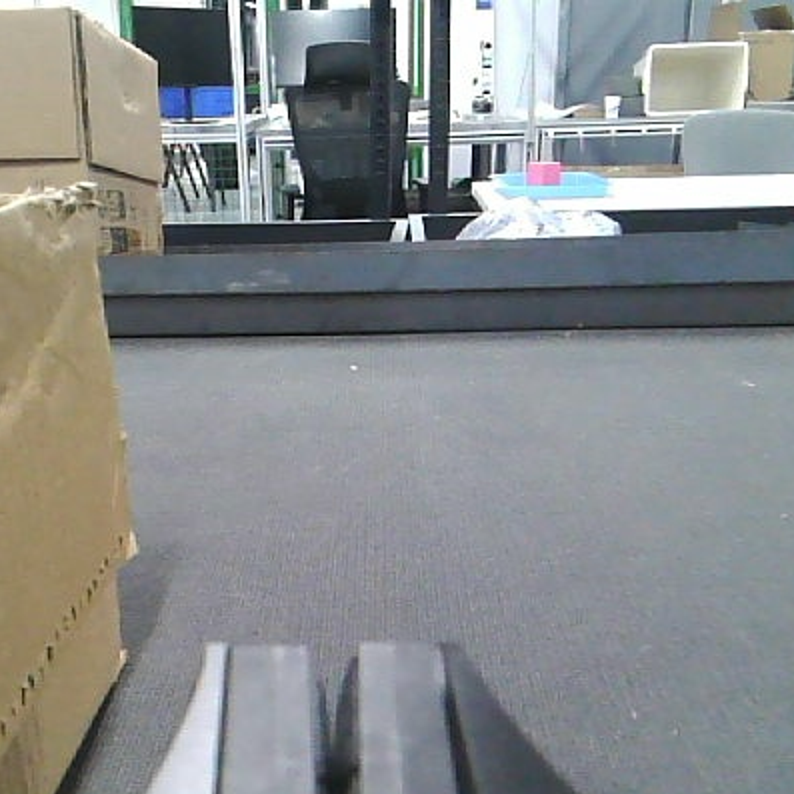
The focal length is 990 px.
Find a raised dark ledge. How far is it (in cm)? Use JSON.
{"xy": [533, 301], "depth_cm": 96.3}
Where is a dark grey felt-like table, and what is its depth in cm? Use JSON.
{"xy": [593, 521], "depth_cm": 54.6}
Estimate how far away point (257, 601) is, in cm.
48.2
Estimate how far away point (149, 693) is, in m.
0.415
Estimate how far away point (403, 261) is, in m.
0.964
